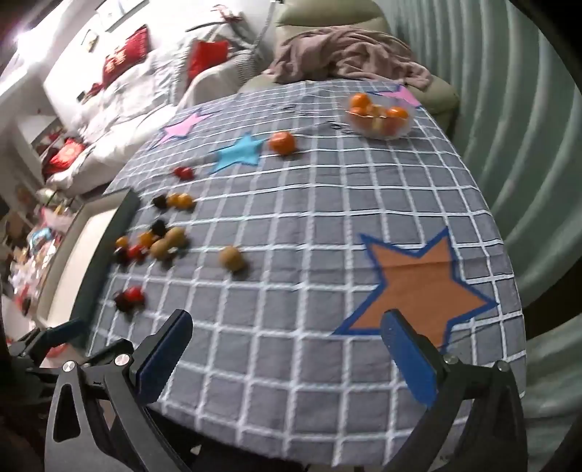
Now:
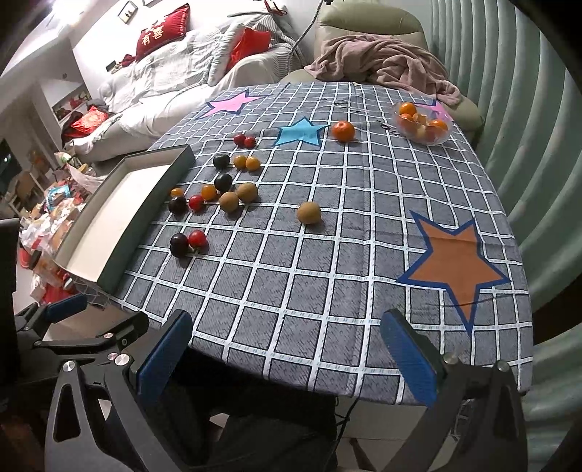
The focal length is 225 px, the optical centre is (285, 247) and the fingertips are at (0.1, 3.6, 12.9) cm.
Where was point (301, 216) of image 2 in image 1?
[223, 262]
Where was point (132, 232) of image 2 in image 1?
[88, 286]
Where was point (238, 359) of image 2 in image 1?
[174, 416]
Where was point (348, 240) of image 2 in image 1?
[276, 286]
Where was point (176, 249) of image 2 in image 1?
[119, 305]
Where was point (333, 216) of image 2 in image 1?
[261, 257]
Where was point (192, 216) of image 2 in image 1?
[135, 267]
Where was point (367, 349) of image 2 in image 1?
[294, 414]
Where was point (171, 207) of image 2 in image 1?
[116, 258]
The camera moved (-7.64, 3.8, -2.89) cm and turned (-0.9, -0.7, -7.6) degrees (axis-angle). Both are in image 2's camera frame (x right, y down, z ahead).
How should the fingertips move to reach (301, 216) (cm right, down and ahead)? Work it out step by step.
Match in image 1: (223, 262)
Lens distortion: small
With the camera's turn undone = (223, 262) rotated by (0.9, 0.7, 7.6) degrees = (225, 250)
Parallax in x = 225 - 301 = -76 px
Pixels from centre = 225 - 285 = -60 px
Depth = (focal length * move right - pixels from centre * move ahead) / parallax = (225 * (-7.64) - (-60) * (-2.89)) / (-76) = (-1719 - 173.4) / (-76) = -1892.4 / (-76) = 24.9 cm
Right of the camera = (x - centre x) * depth / focal length = (301 - 285) * 24.9 / 225 = 1.8 cm
Down from the camera = (y - centre y) * depth / focal length = (216 - 247) * 24.9 / 225 = -3.4 cm
Offset = (right, down, depth) - fingertips = (1.8, -3.4, 24.9) - (0.1, 3.6, 12.9) = (1.7, -7.0, 12.0) cm
Is that point where the fingertips would close? no
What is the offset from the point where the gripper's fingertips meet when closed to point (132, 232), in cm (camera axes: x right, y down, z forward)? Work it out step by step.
Match in image 1: (88, 286)
Lens distortion: too large to triangulate
Depth by eye ~ 25.3 cm
Right of the camera ~ -20.9 cm
Down from the camera ~ -2.0 cm
Offset = (right, down, depth) - fingertips = (-20.9, -2.0, 25.3) - (0.1, 3.6, 12.9) = (-21.0, -5.6, 12.4) cm
Is that point where the fingertips would close? no
